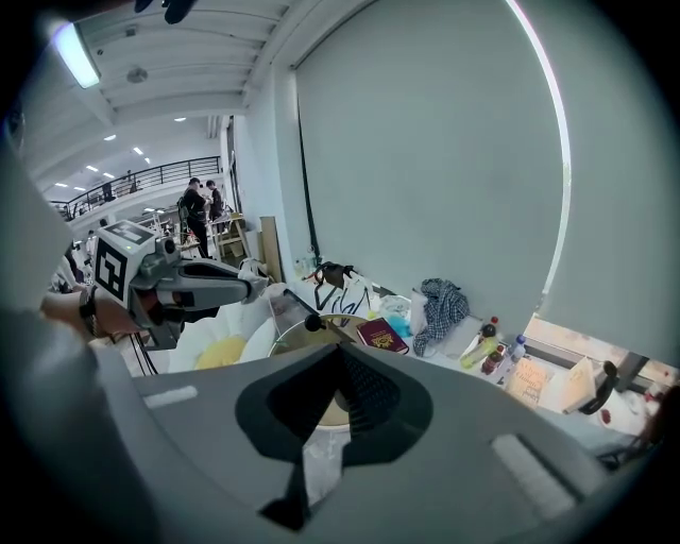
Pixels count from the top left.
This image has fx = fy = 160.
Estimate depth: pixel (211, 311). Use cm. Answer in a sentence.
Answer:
The distance from the camera to pixel (211, 311) is 17.0 centimetres.
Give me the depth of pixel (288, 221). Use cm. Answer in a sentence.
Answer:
Relative to the camera, pixel (288, 221) sits at a depth of 147.5 centimetres.
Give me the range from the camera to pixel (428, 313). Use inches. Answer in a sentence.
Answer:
The distance from the camera to pixel (428, 313) is 26.9 inches.
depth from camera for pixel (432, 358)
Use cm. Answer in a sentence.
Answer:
Pixel (432, 358) appears at a camera distance of 66.2 centimetres.
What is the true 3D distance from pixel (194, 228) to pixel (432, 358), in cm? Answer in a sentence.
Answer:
Pixel (432, 358) lies at a distance from pixel (194, 228) of about 385.4 centimetres.
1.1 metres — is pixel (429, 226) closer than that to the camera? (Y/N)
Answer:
Y
